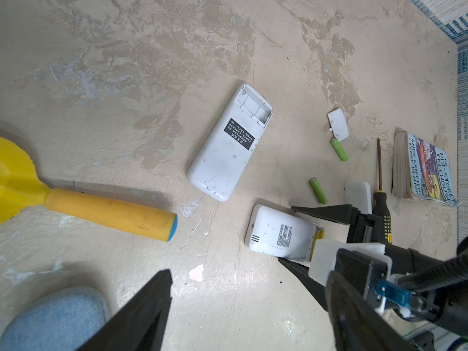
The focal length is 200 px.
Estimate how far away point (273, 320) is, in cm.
26.8
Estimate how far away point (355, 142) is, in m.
0.355
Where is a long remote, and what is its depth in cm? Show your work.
Position in the image: (218, 170)
Opposite edges: (203, 192), (261, 96)
Size in pixels = √((261 - 203)² + (192 - 96)²) = 112 px
Actual size ≈ 13.3 cm
Depth = focal length × actual size / size in pixels = 200 × 13.3 / 112 = 23.8 cm
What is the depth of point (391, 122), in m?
0.412
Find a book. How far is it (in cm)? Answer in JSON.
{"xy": [431, 173], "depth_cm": 43.1}
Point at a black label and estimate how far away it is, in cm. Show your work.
Position in the image: (239, 138)
Opposite edges: (227, 123), (251, 143)
Size in pixels = √((251 - 227)² + (143 - 123)²) = 31 px
Actual size ≈ 3.7 cm
Depth = focal length × actual size / size in pixels = 200 × 3.7 / 31 = 23.9 cm
